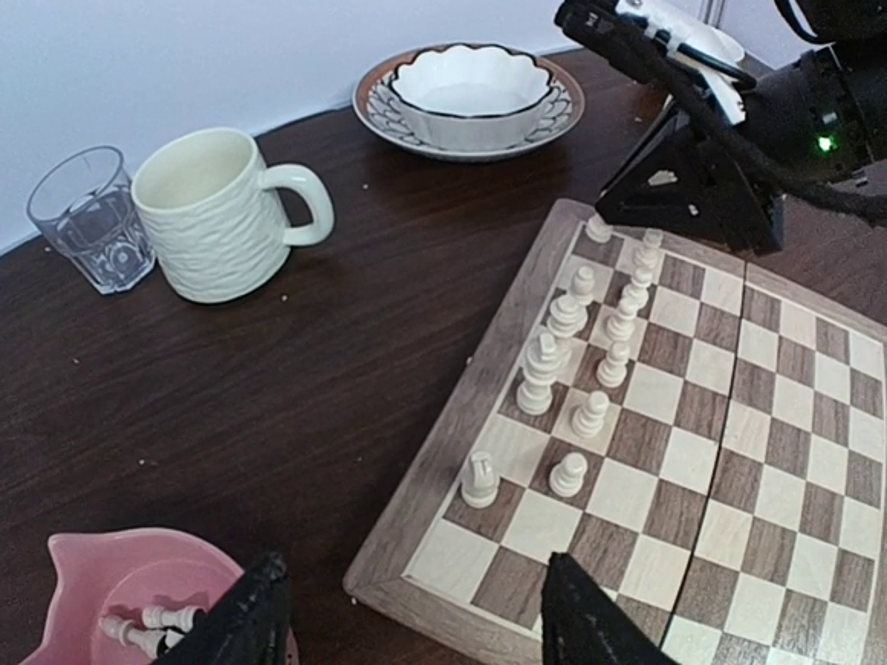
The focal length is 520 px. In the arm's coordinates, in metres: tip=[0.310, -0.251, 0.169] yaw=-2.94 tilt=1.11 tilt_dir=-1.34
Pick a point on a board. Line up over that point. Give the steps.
Board: pixel (725, 515)
Spot straight below the gripper: (433, 627)
Error right in the image ≈ 0.146 m
Error up in the image ≈ 0.039 m
Image right, in the arm's axes = (cos(yaw), sin(yaw)) = (cos(-2.94), sin(-2.94)) = (-0.980, -0.200)
Image up, in the arm's axes = (-sin(yaw), cos(yaw)) = (0.200, -0.980)
Move = error right * image right + error up * image up = 0.146 * (-0.980, -0.200) + 0.039 * (0.200, -0.980) = (-0.135, -0.067) m
Target = tip + move = (0.310, -0.251) + (-0.135, -0.067) = (0.175, -0.318) m
Distance to move = sqrt((-0.135)^2 + (-0.067)^2) = 0.151 m
Lined up before the move (within 0.02 m)? 0.151 >= 0.02, so no
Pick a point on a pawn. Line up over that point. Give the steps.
Pawn: pixel (566, 480)
Spot straight below the gripper: (433, 627)
Error right in the image ≈ 0.062 m
Error up in the image ≈ 0.063 m
Image right, in the arm's axes = (cos(yaw), sin(yaw)) = (cos(-2.94), sin(-2.94)) = (-0.980, -0.200)
Image up, in the arm's axes = (-sin(yaw), cos(yaw)) = (0.200, -0.980)
Move = error right * image right + error up * image up = 0.062 * (-0.980, -0.200) + 0.063 * (0.200, -0.980) = (-0.048, -0.074) m
Target = tip + move = (0.310, -0.251) + (-0.048, -0.074) = (0.262, -0.325) m
Distance to move = sqrt((-0.048)^2 + (-0.074)^2) = 0.088 m
Lined up before the move (within 0.02 m)? 0.088 >= 0.02, so no
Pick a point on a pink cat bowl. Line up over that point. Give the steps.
Pink cat bowl: pixel (124, 572)
Spot straight below the gripper: (433, 627)
Error right in the image ≈ -0.163 m
Error up in the image ≈ 0.013 m
Image right, in the arm's axes = (cos(yaw), sin(yaw)) = (cos(-2.94), sin(-2.94)) = (-0.980, -0.200)
Image up, in the arm's axes = (-sin(yaw), cos(yaw)) = (0.200, -0.980)
Move = error right * image right + error up * image up = -0.163 * (-0.980, -0.200) + 0.013 * (0.200, -0.980) = (0.162, 0.020) m
Target = tip + move = (0.310, -0.251) + (0.162, 0.020) = (0.472, -0.231) m
Distance to move = sqrt(0.162^2 + 0.020^2) = 0.163 m
Lined up before the move (within 0.02 m)? 0.163 >= 0.02, so no
